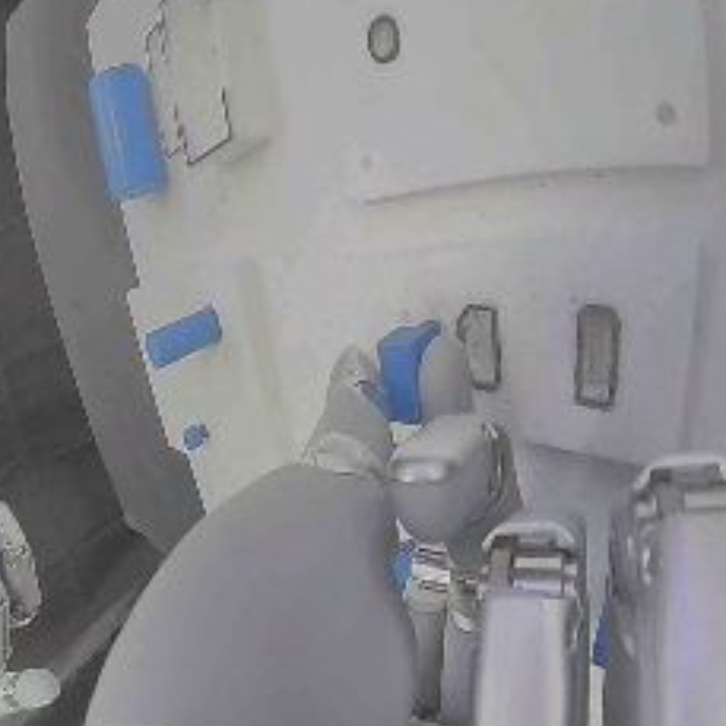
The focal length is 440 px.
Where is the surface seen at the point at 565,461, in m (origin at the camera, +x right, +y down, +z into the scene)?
(0.067, 0.024, 0.131)

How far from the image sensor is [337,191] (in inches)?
6.36

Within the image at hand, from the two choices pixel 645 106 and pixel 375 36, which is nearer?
pixel 645 106

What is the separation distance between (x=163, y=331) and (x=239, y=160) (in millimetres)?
75

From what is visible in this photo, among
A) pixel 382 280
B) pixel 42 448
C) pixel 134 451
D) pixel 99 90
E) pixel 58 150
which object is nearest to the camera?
pixel 382 280

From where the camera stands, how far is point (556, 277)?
0.113m

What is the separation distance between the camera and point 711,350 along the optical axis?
9.4cm

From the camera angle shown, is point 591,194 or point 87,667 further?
point 87,667

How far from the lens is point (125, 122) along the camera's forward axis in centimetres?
21.2

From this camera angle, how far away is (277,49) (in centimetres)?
16.0

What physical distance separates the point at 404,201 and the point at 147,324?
0.215 m

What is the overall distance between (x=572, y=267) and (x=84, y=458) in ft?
4.263

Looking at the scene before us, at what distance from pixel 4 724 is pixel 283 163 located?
4.405 ft

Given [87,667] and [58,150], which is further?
[87,667]

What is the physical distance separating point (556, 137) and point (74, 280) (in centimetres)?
49.8

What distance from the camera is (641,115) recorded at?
0.087 metres

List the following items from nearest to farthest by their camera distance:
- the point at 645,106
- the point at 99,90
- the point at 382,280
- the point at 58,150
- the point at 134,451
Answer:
the point at 645,106 < the point at 382,280 < the point at 99,90 < the point at 58,150 < the point at 134,451

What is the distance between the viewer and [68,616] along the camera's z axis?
1026 mm

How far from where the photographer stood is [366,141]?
14.1 centimetres

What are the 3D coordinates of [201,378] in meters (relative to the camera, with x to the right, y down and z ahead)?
(-0.099, 0.005, 0.253)

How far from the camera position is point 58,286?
48.5cm

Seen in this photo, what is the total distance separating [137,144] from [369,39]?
156 millimetres

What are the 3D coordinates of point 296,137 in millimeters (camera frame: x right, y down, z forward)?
(-26, -74, 167)
